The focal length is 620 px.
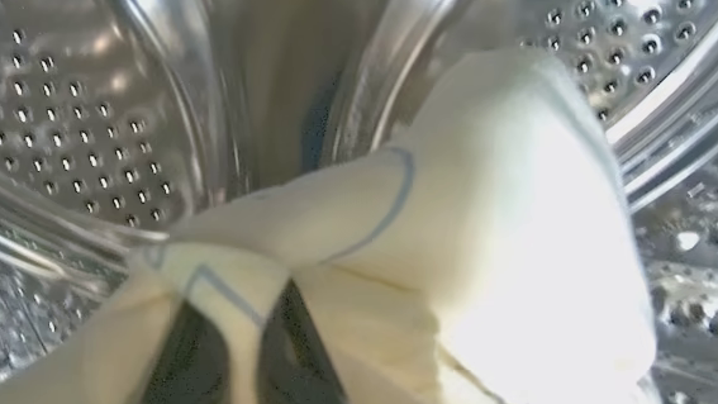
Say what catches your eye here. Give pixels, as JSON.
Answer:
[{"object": "pale yellow garment", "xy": [516, 267]}]

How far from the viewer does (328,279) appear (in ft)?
0.339

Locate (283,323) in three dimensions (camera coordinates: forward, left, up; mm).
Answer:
(86, 11, -17)

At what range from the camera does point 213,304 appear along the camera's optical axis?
0.085 metres

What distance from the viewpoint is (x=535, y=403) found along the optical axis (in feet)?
0.411

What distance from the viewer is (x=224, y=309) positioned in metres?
0.085

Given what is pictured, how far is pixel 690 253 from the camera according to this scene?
266mm

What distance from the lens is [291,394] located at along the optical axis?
0.076 meters

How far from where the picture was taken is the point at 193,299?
0.086 metres

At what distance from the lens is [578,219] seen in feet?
0.413
